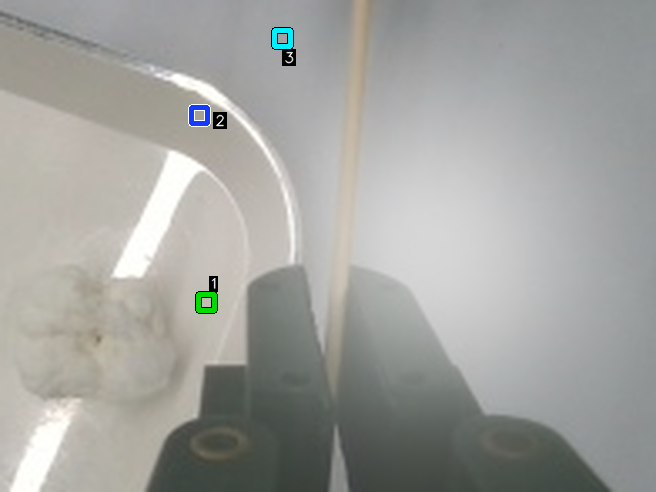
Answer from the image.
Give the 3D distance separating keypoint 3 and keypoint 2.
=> 0.030 m
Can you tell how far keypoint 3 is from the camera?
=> 0.146 m
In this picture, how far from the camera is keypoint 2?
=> 0.127 m
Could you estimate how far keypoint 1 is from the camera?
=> 0.133 m
